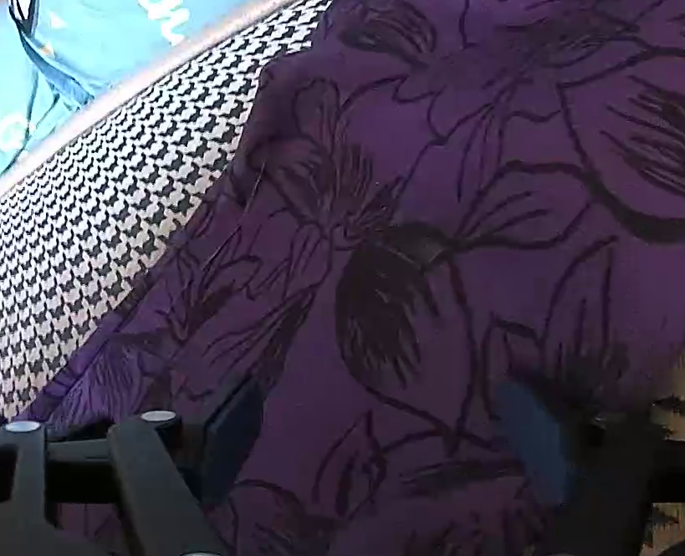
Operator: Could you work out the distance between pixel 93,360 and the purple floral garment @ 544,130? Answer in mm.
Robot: The estimated distance from the purple floral garment @ 544,130 to pixel 93,360 is 240 mm.
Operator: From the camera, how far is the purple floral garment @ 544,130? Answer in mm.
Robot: The depth of the purple floral garment @ 544,130 is 152 mm.
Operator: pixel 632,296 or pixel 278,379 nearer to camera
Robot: Between pixel 278,379 and pixel 632,296, the nearer to the camera turns out to be pixel 632,296.
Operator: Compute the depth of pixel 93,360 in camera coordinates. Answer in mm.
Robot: Along the camera's viewing axis, pixel 93,360 is 293 mm out.
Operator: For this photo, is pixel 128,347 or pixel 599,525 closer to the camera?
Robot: Of pixel 128,347 and pixel 599,525, nearest the camera position is pixel 599,525.
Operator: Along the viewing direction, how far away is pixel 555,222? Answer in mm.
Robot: From where the picture was taken, pixel 555,222 is about 145 mm away.
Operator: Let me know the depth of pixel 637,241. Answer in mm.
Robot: From where the picture was taken, pixel 637,241 is about 129 mm away.
